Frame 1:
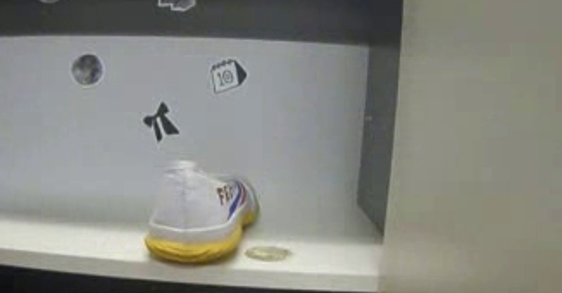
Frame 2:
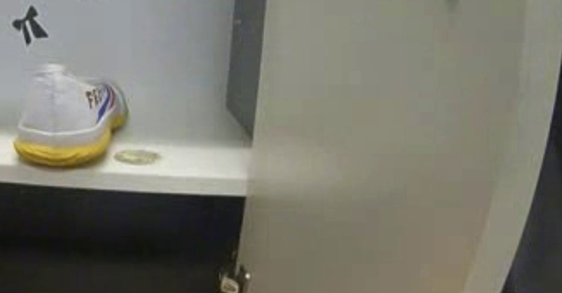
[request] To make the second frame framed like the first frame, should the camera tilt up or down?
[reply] Up.
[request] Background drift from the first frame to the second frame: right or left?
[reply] Left.
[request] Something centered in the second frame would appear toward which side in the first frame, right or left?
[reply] Right.
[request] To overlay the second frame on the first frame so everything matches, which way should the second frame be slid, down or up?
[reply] Down.
